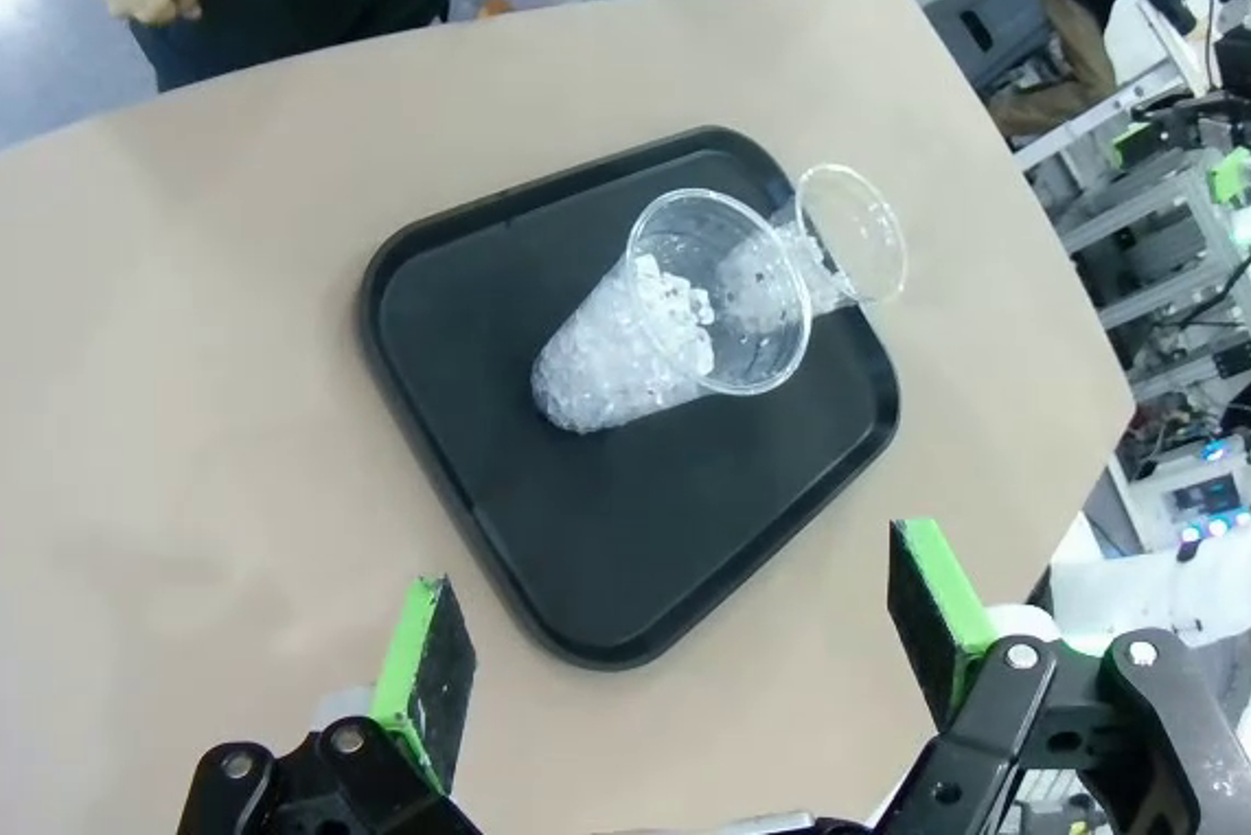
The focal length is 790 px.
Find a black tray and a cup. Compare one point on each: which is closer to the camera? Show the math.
Black tray: pixel (612, 538), depth ≈ 43.3 cm
Cup: pixel (704, 307), depth ≈ 38.1 cm
Depths: 38.1 < 43.3
Answer: cup
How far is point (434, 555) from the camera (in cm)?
37.7
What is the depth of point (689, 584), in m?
0.452
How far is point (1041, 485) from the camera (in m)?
0.689
